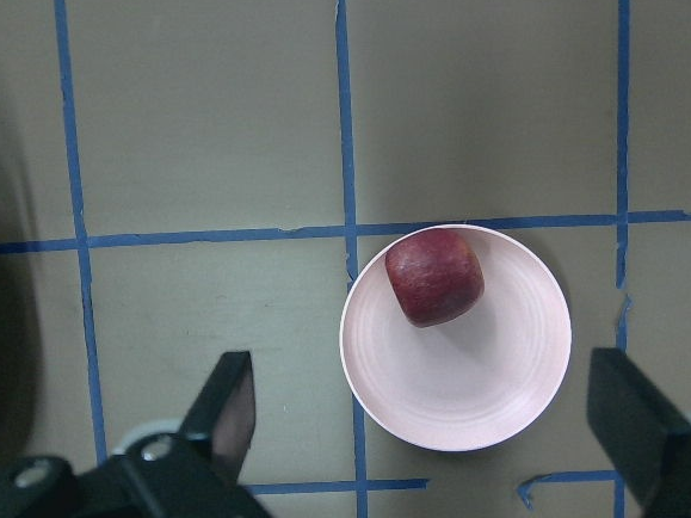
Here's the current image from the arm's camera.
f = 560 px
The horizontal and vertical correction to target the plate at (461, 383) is 5.5 cm to the right and 16.9 cm down.
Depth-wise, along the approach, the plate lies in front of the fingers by 31.8 cm.
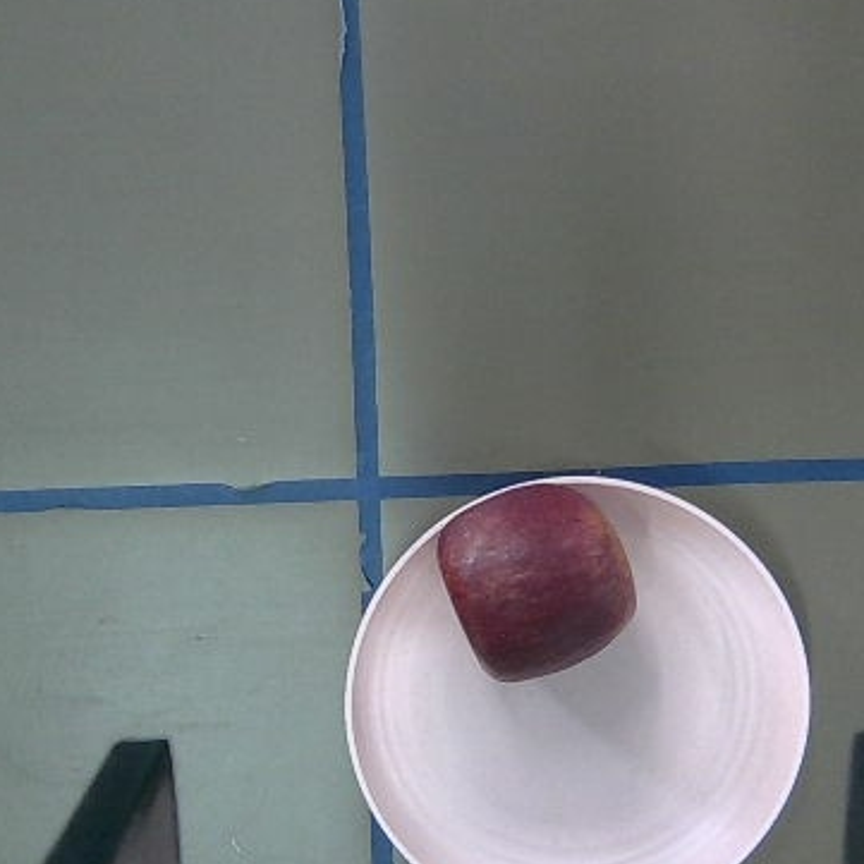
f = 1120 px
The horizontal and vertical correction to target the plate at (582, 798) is 5.1 cm to the right and 16.6 cm down.
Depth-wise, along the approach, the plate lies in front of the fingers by 31.8 cm.
